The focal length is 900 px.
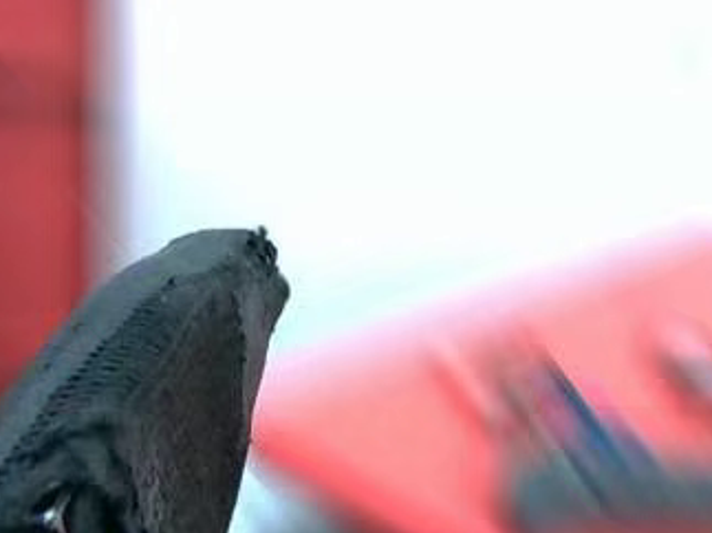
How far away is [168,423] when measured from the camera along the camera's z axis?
0.076 meters

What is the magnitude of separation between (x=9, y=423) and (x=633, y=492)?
0.466 m

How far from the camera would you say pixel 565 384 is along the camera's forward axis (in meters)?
0.607

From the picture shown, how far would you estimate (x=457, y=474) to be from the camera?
1.721 ft

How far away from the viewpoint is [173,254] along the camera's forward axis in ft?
0.294

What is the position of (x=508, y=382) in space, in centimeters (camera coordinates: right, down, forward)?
(10.4, 7.9, 61.5)

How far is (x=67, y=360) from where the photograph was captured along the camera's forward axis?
7.4 cm

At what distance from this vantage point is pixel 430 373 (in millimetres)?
634

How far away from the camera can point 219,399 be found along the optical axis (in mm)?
88

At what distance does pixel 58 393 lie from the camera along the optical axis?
71 millimetres

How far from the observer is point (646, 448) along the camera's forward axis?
52.5 cm

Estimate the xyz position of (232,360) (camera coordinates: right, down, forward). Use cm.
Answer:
(-1.2, 0.9, 9.0)

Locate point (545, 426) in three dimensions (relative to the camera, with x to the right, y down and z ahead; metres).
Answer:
(0.118, 0.099, 0.557)
